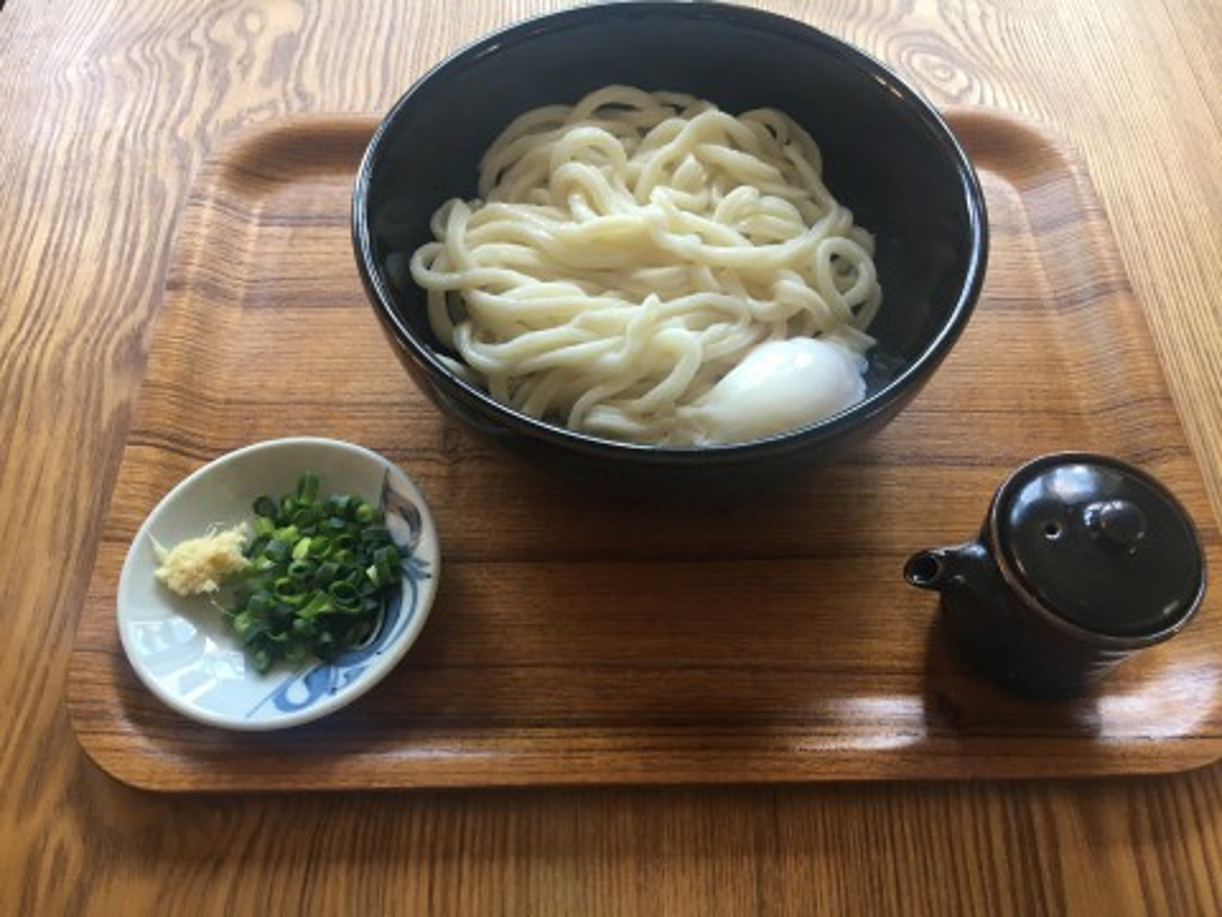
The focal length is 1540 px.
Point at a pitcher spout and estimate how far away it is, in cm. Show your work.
Pixel: (953, 569)
Opposite edges: (905, 569), (996, 574)
Apparent size = sqrt((996 - 905)^2 + (574 - 569)^2) = 91 px
True size: about 2.5 cm
Depth = focal length * true size / apparent size = 1540 * 2.5 / 91 = 42.3 cm
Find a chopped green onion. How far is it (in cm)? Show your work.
Pixel: (311, 576)
Opposite edges: (258, 671), (357, 497)
Apparent size = sqrt((357 - 258)^2 + (671 - 497)^2) = 200 px
True size: about 5.8 cm
Depth = focal length * true size / apparent size = 1540 * 5.8 / 200 = 44.7 cm
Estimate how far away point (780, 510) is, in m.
0.480
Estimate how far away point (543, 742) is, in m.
0.436
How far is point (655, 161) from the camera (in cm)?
51.2
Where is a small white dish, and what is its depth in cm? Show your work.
Pixel: (199, 627)
Opposite edges: (146, 683), (408, 480)
Apparent size = sqrt((408 - 146)^2 + (683 - 480)^2) = 331 px
True size: about 9.6 cm
Depth = focal length * true size / apparent size = 1540 * 9.6 / 331 = 44.7 cm
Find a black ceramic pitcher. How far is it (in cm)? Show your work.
Pixel: (1067, 574)
Opposite edges: (945, 622), (1190, 523)
Apparent size = sqrt((1190 - 945)^2 + (622 - 523)^2) = 264 px
True size: about 7.1 cm
Depth = focal length * true size / apparent size = 1540 * 7.1 / 264 = 41.4 cm
